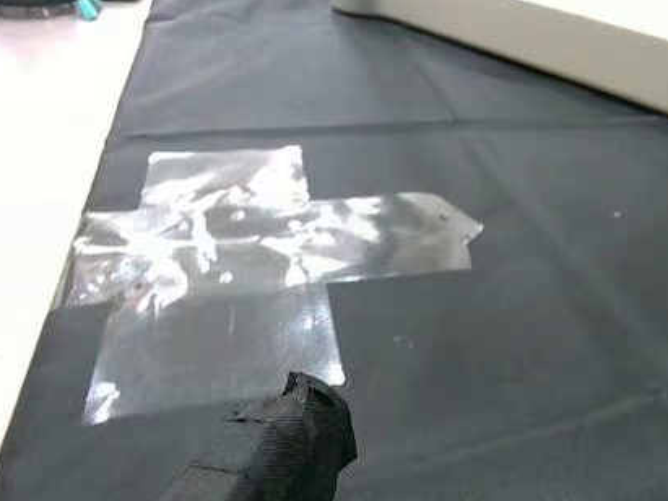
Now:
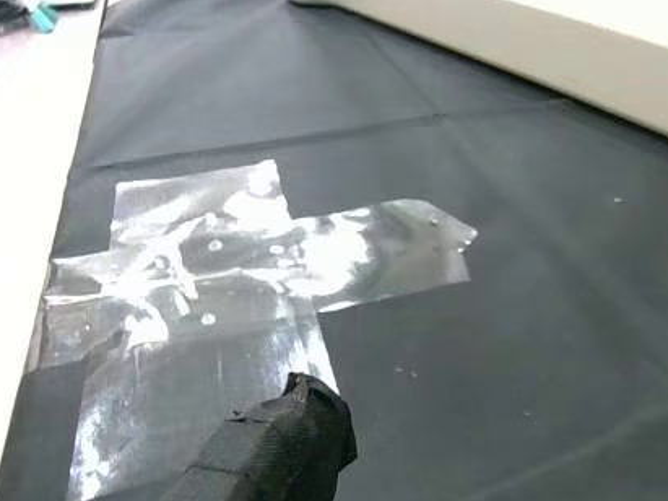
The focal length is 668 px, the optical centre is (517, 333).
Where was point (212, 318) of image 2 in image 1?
[229, 277]
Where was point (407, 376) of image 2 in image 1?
[404, 346]
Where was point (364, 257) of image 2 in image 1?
[375, 239]
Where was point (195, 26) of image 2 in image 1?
[238, 19]
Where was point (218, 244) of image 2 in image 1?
[240, 215]
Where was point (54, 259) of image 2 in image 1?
[86, 213]
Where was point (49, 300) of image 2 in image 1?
[78, 248]
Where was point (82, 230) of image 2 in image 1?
[114, 189]
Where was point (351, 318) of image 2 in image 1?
[358, 289]
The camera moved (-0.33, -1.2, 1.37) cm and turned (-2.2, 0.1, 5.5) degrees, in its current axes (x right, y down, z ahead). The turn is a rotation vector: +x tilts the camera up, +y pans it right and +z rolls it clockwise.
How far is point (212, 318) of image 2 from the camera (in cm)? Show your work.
Match in image 1: (229, 277)
Lens distortion: small
With the camera's turn undone = (229, 277) rotated by (2.2, -0.1, -5.5) degrees = (221, 279)
Shift in y = 279 - 318 = -39 px
Pixels from centre = 279 - 333 = -54 px
Depth = (focal length * move down - pixels from centre * move ahead) / shift = (668 * (-1.2) - (-54) * 1.37) / (-39) = (-801.6 - (-73.98)) / (-39) = -727.62 / (-39) = 18.7 cm
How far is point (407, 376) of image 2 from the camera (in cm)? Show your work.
Match in image 1: (404, 346)
Lens distortion: small
With the camera's turn undone = (404, 346) rotated by (2.2, -0.1, -5.5) degrees = (403, 331)
Shift in y = 331 - 376 = -45 px
Pixels from centre = 331 - 333 = -2 px
Depth = (focal length * move down - pixels from centre * move ahead) / shift = (668 * (-1.2) - (-2) * 1.37) / (-45) = (-801.6 - (-2.74)) / (-45) = -798.86 / (-45) = 17.8 cm
